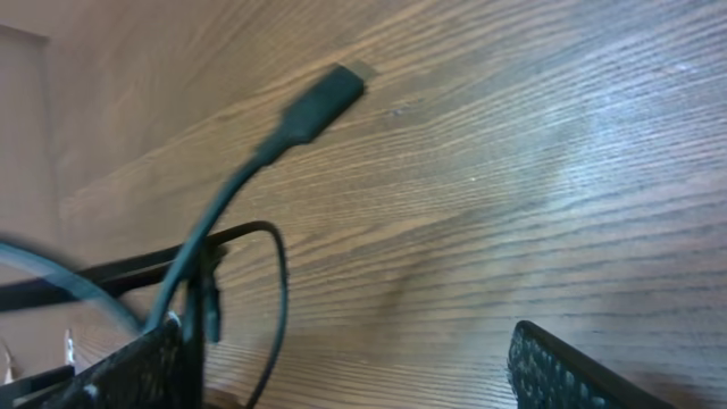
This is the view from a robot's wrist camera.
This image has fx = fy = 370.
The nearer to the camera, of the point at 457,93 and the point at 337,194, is the point at 457,93.
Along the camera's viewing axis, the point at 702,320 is 191 mm out.
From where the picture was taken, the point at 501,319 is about 254 mm away.
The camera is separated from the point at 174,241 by 526 mm.
